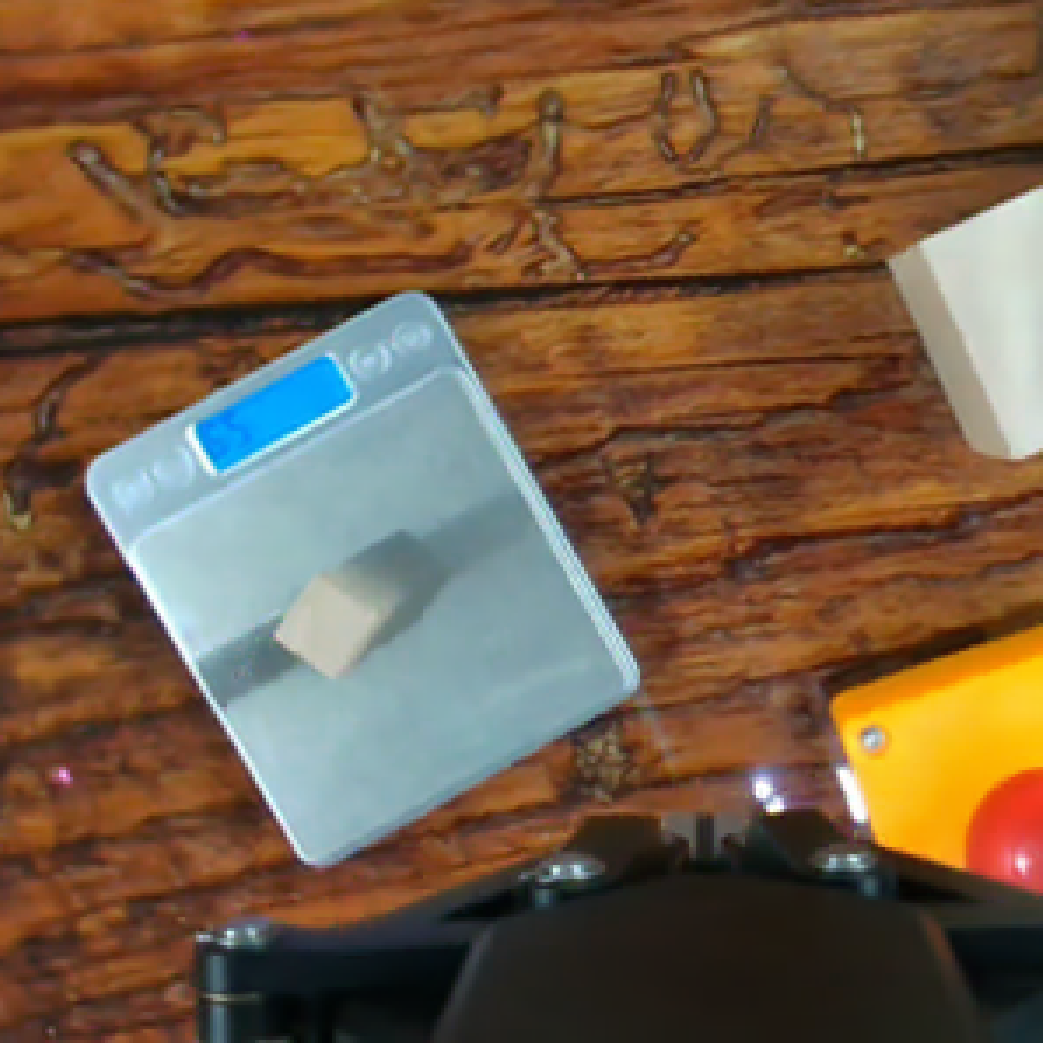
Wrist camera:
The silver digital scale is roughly 98 mm across.
